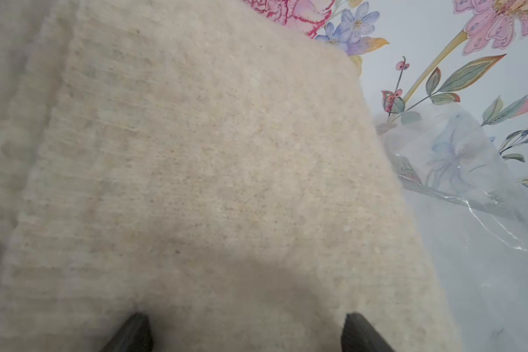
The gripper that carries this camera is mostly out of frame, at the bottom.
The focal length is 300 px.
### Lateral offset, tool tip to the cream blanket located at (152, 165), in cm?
left by 3.4

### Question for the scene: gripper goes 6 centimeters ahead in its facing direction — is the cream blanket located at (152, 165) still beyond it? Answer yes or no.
no

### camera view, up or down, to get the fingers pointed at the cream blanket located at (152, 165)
up

